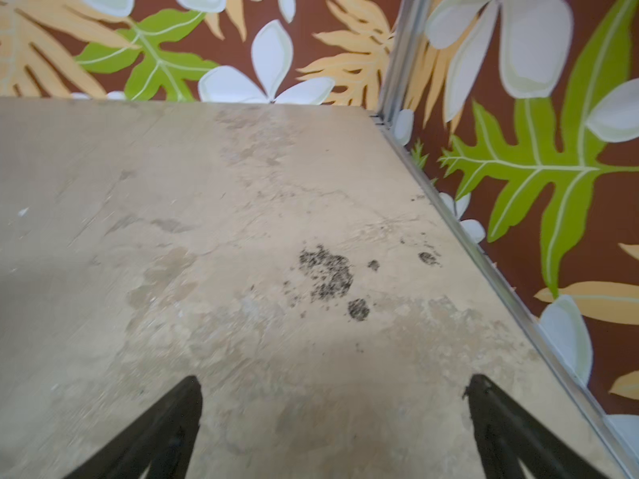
[request] What's the camera's distance to the point at (202,242)? Tell me briefly.
[reply] 25.2 cm or so.
[request] What's the depth of the point at (482,85) in this frame? Answer in a sentence.
[reply] That's 32.8 cm.
[request] What's farther from the viewpoint: the point at (606,289) or the point at (19,61)? Answer in a sentence.
[reply] The point at (19,61) is further away.
[request] The point at (423,106) farther than the point at (568,266) by? Tell me briefly.
[reply] Just about 20.2 cm.
